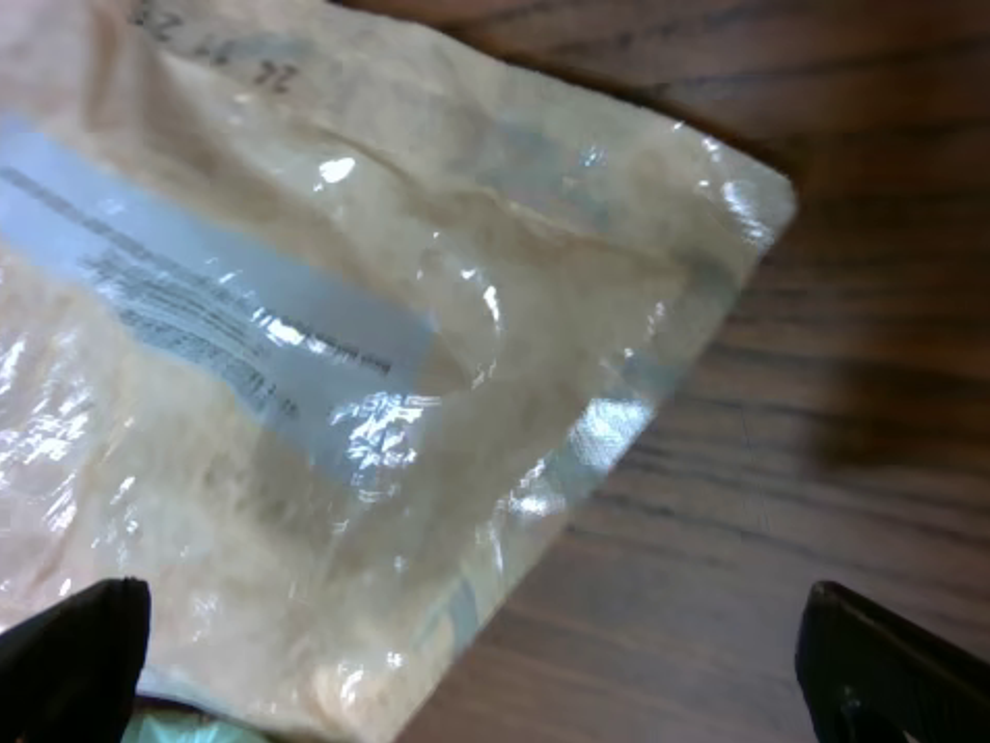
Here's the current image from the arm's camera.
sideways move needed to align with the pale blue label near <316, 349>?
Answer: 3.0 centimeters to the left
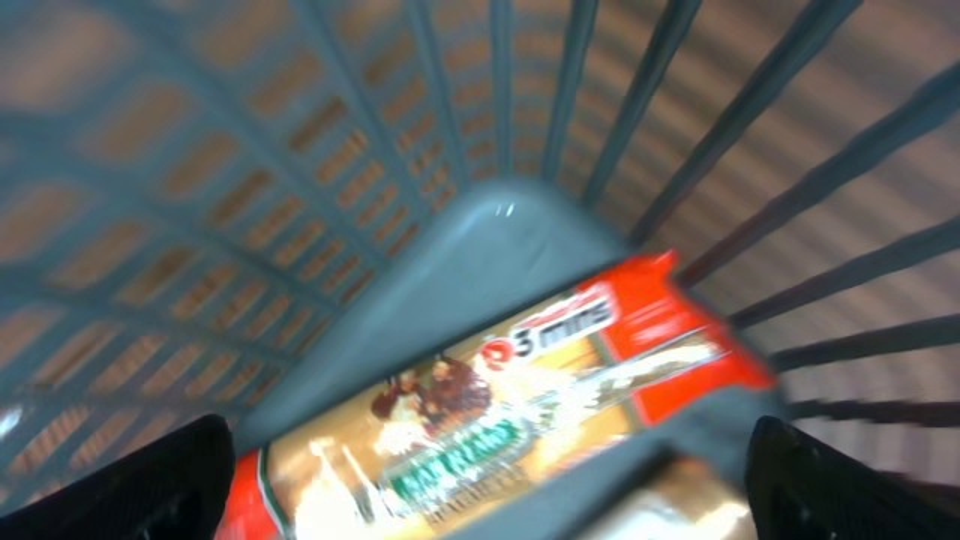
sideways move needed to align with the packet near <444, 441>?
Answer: 1.8 centimeters to the left
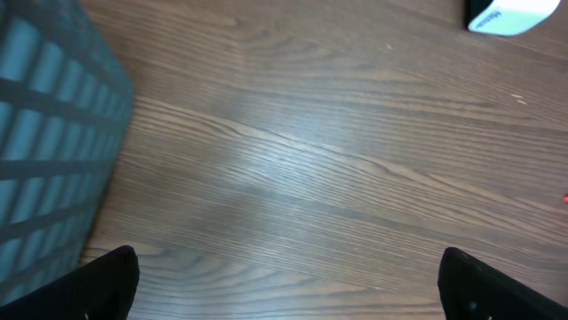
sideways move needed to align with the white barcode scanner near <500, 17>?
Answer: 27.7 centimeters to the right
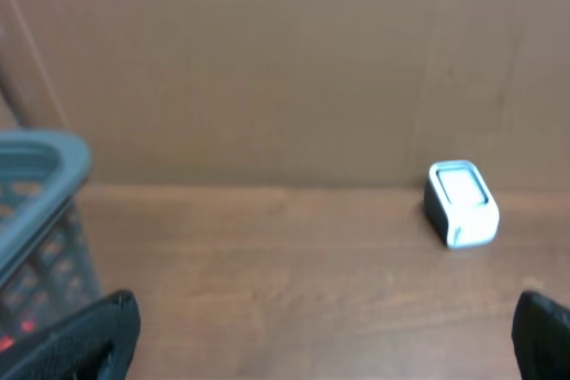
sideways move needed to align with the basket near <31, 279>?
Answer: 17.9 centimeters to the left
